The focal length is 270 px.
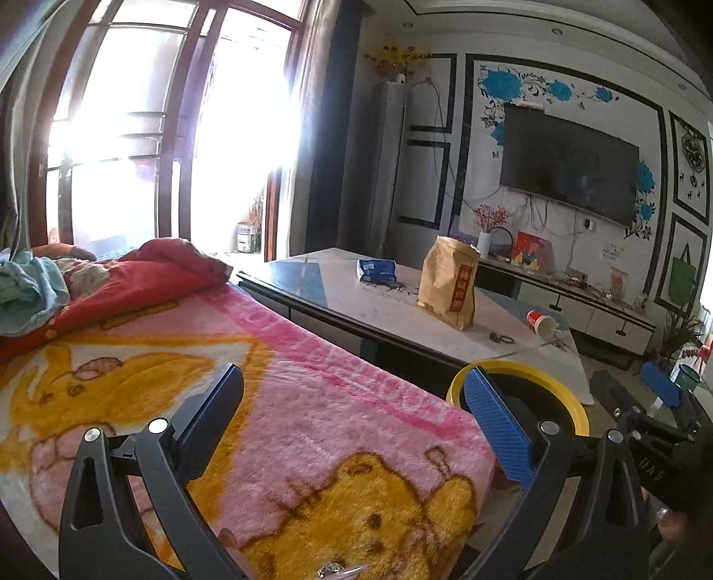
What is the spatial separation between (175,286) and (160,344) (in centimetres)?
17.0

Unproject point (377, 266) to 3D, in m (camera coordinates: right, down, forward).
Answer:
(0.090, -0.111, 1.128)

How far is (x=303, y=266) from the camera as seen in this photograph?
1211mm

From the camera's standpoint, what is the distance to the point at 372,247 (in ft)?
7.732

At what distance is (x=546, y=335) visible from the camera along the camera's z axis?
770 mm

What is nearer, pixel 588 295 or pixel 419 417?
pixel 419 417

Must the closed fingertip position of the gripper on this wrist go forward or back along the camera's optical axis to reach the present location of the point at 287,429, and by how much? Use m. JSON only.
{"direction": "forward", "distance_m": 0.107}

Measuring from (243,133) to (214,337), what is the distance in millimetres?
2381

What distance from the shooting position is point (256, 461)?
19.4 cm

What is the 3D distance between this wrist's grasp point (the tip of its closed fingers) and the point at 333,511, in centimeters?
13.8

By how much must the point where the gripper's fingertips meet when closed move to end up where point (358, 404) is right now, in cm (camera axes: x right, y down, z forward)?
(0.4, 8.8, 15.5)

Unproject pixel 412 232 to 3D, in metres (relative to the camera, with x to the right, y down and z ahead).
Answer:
(0.531, -0.566, 2.478)

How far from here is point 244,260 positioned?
8.611ft

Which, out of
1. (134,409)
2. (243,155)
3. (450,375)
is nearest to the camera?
(134,409)

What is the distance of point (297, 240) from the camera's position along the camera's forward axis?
1.905 m

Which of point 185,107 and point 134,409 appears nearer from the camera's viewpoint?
point 134,409

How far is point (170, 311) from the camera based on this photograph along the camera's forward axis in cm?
40.6

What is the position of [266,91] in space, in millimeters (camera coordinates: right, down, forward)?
(-752, -1706, 1774)

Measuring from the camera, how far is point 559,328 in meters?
0.865

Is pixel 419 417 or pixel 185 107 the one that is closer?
pixel 419 417

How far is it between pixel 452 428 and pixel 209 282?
502mm

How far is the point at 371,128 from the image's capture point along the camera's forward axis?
202.8cm

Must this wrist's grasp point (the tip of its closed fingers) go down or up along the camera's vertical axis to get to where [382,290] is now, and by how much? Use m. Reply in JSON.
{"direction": "up", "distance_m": 0.044}

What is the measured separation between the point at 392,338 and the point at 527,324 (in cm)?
56.3

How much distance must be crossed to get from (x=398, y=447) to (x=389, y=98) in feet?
7.911

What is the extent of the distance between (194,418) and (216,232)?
3.005m

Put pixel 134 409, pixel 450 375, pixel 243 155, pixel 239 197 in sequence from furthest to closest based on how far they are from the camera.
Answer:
1. pixel 239 197
2. pixel 243 155
3. pixel 450 375
4. pixel 134 409
